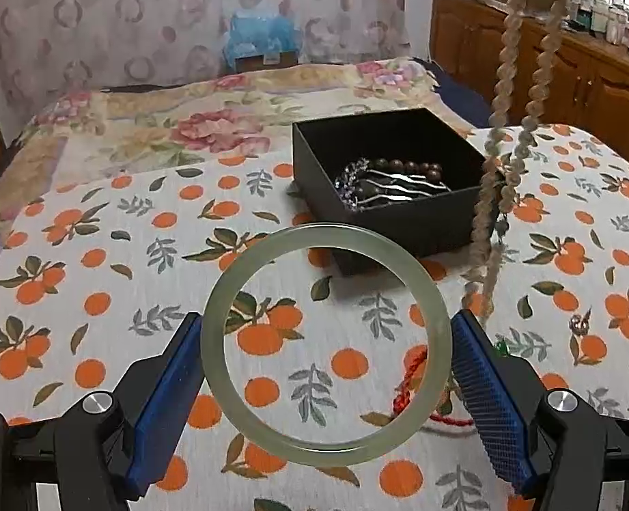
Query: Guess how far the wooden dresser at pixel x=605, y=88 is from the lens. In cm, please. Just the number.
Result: 115.4
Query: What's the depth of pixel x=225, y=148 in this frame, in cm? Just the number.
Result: 100.5
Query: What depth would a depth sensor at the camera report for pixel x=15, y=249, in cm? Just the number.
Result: 30.0
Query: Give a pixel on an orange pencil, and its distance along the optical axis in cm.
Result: Not in this picture.
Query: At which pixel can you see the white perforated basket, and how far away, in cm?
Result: No white perforated basket visible.
